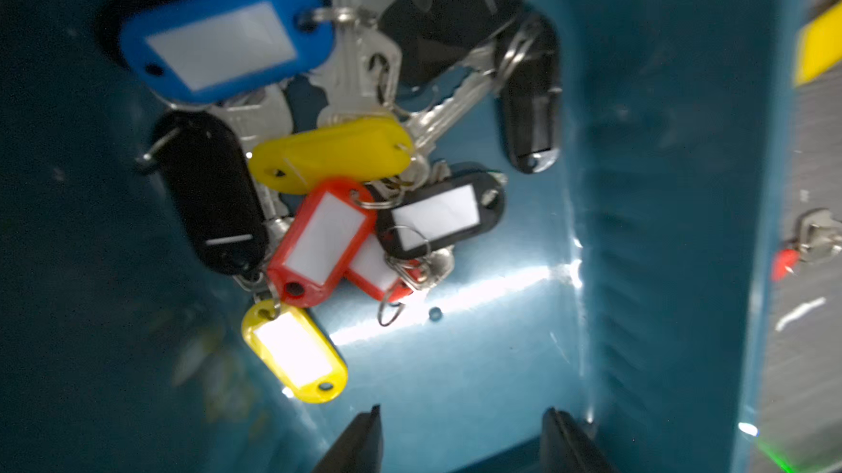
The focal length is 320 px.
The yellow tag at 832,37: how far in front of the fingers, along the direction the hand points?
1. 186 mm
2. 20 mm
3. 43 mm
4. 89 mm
4
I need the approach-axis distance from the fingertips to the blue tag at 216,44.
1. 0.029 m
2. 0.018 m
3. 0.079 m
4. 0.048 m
1
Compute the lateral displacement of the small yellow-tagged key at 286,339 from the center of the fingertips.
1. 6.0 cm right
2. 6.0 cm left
2
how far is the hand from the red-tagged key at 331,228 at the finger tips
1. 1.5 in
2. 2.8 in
2
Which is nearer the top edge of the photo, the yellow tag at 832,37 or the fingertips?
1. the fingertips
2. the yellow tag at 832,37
2
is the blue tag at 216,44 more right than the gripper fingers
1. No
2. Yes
1
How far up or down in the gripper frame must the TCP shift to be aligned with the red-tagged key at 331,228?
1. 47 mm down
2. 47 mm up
2
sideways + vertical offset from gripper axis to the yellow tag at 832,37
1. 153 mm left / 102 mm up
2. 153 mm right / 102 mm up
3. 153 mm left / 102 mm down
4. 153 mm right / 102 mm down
2
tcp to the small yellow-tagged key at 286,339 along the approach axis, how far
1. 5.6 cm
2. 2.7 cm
2
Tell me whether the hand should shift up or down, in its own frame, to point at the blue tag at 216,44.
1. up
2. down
1
